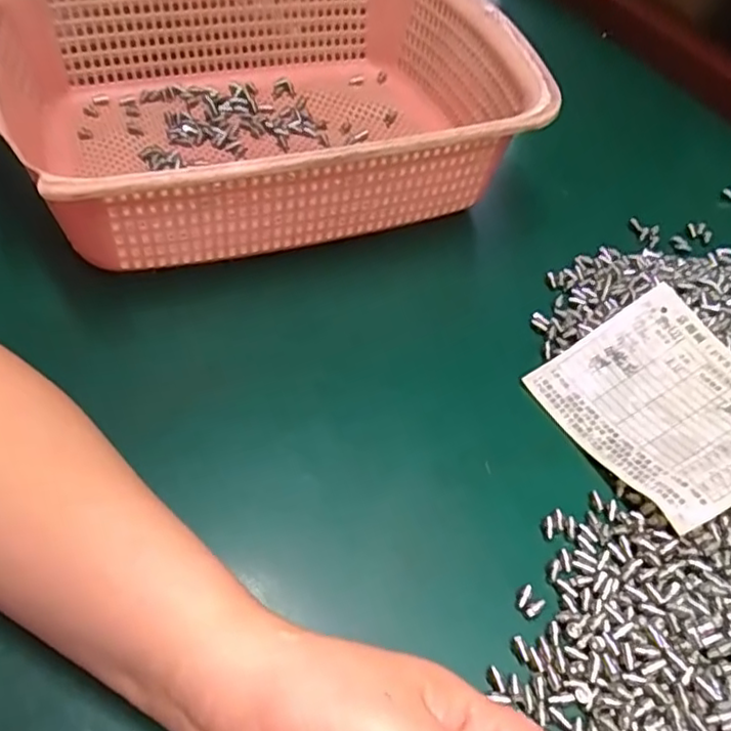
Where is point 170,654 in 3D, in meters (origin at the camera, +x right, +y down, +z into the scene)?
(-0.058, 0.087, 0.187)

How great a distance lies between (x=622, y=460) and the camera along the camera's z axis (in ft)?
0.990

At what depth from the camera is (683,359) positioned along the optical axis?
32.6 cm

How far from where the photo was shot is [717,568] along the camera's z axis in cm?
26.6

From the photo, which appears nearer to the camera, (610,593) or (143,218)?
(610,593)

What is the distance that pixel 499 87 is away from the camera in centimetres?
40.5

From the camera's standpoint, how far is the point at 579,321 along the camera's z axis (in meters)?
0.366

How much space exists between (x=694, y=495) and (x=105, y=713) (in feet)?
0.819

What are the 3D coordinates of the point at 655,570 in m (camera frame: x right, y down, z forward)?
(0.121, 0.086, 0.267)

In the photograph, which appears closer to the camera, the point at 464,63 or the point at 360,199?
the point at 360,199

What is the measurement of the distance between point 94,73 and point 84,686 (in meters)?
0.409

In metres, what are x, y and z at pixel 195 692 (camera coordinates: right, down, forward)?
(-0.050, 0.096, 0.182)

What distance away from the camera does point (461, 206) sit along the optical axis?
398mm

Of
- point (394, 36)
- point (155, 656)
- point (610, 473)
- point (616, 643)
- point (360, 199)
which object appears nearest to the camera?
point (155, 656)

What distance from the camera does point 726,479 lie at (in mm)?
280

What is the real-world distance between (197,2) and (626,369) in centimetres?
35.6

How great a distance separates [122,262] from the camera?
34.6cm

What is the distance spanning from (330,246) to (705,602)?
261mm

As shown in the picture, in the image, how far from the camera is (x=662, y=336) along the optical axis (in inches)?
13.13

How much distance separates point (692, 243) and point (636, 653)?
274 millimetres

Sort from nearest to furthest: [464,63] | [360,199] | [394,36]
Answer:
[360,199], [464,63], [394,36]

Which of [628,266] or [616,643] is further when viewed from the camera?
[628,266]

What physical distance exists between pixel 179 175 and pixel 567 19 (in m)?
0.452
